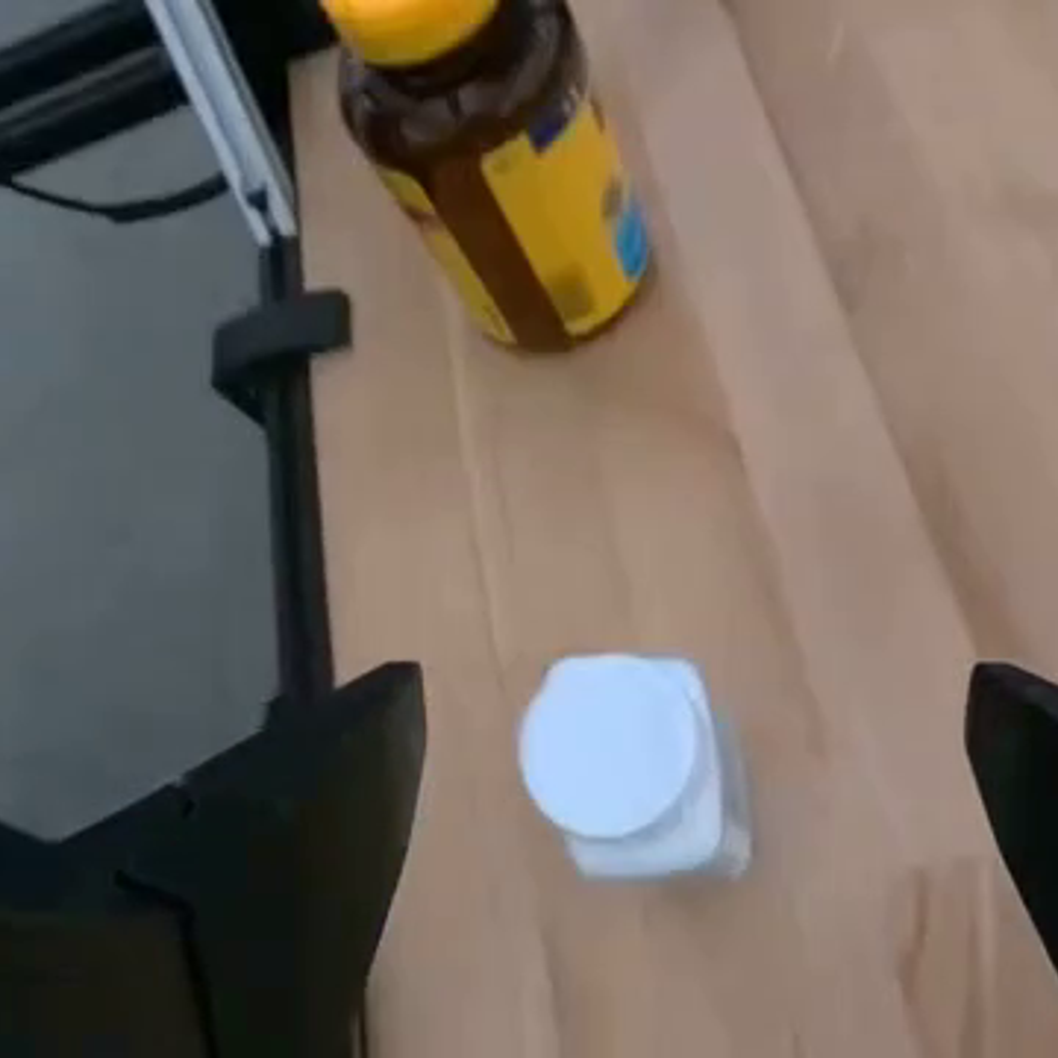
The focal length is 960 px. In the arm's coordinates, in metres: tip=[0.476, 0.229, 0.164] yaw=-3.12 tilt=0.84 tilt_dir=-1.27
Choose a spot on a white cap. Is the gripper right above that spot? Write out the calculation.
White cap: at (612, 721)
Where the gripper would land: (839, 860)
Offset right in the picture: about -0.038 m
Offset up in the picture: about 0.021 m
Picture right, in the arm's axes = (cos(yaw), sin(yaw)) = (cos(-3.12), sin(-3.12)) = (-1.000, -0.022)
Picture up, in the arm's axes = (-sin(yaw), cos(yaw)) = (0.022, -1.000)
Move = offset right * picture right + offset up * picture up = -0.038 * (-1.000, -0.022) + 0.021 * (0.022, -1.000) = (0.038, -0.020) m
Goal = tip + move = (0.476, 0.229) + (0.038, -0.020) = (0.514, 0.209) m
Distance to move = sqrt(0.038^2 + (-0.020)^2) = 0.043 m
Lined up (within 0.02 m)? 0.043 >= 0.02, so no
